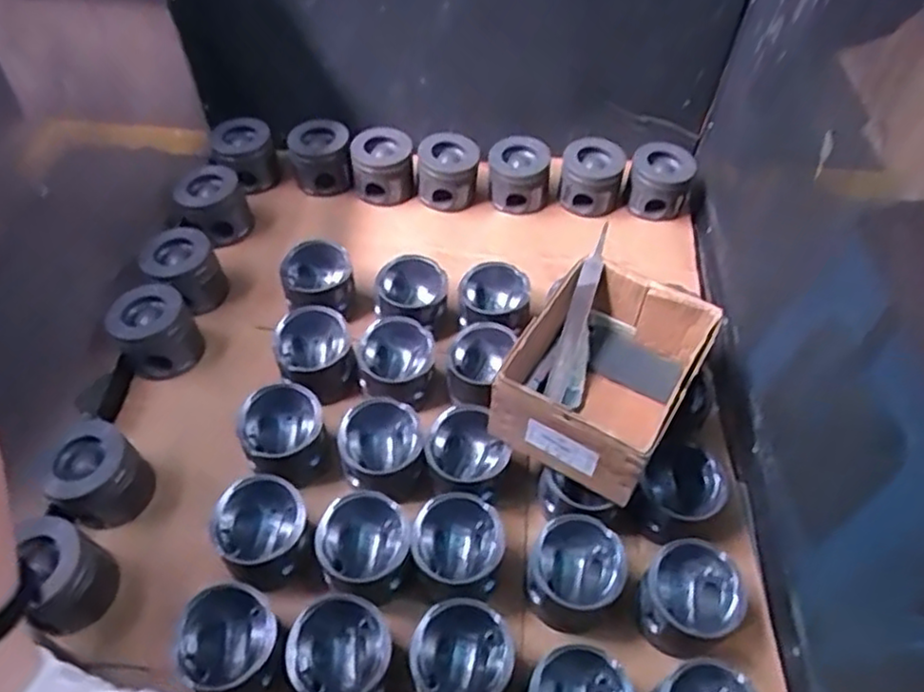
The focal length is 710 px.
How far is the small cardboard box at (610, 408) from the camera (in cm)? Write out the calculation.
Edges: (647, 280), (547, 467)
True size ≈ 21.2 cm
Apparent size = √((647 - 547)² + (467 - 280)²) = 212 px
Distance from the camera = focal length · true size / apparent size = 710 · 21.2 / 212 = 71.0 cm
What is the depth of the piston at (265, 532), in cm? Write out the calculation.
Edges: (259, 473), (260, 589)
True size ≈ 11.1 cm
Apparent size = √((260 - 259)² + (589 - 473)²) = 116 px
Distance from the camera = focal length · true size / apparent size = 710 · 11.1 / 116 = 67.9 cm
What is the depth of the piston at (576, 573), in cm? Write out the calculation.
Edges: (576, 513), (576, 632)
True size ≈ 11.2 cm
Apparent size = 632 - 513 = 119 px
Distance from the camera = focal length · true size / apparent size = 710 · 11.2 / 119 = 66.8 cm
